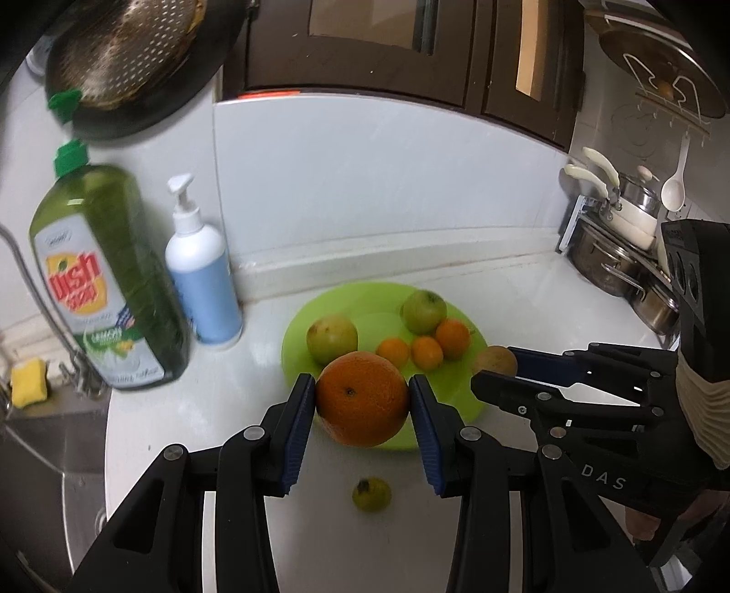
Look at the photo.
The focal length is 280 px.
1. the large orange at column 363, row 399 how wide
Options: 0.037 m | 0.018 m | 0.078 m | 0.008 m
0.037 m
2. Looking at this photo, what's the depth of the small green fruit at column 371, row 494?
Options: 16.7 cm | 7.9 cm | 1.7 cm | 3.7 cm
16.7 cm
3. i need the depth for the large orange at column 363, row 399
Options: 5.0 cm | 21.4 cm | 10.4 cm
10.4 cm
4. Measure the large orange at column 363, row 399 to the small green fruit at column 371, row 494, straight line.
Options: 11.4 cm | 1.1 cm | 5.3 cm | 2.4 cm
11.4 cm
